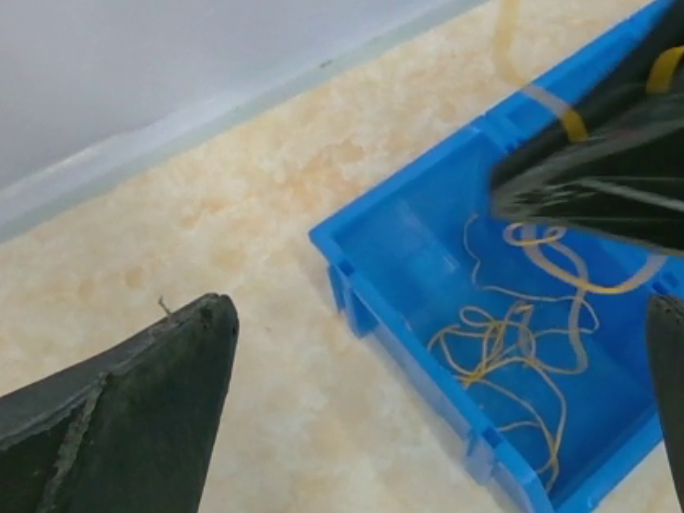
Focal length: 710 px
> Could you estimate how much farther the spot at <65, 209> is from the camera than the spot at <394, 233> in centimetres? Don't use digits.
eleven centimetres
> Could you estimate how much farther the spot at <552, 219> is from the camera than the spot at <183, 377> in centimetres? Don't use digits.
twelve centimetres
> Could you estimate how much farther the spot at <373, 18> is from the camera than the spot at <484, 450> in centimetres? Don't use digits.
twenty-seven centimetres
> Could you work out the distance between the spot at <183, 377> and the spot at <373, 18> in centimetres? Don't use digits.
sixty-one centimetres
> What's the z-distance of the spot at <39, 39> from the camera in centimetres? Don't use digits.
fifty-three centimetres
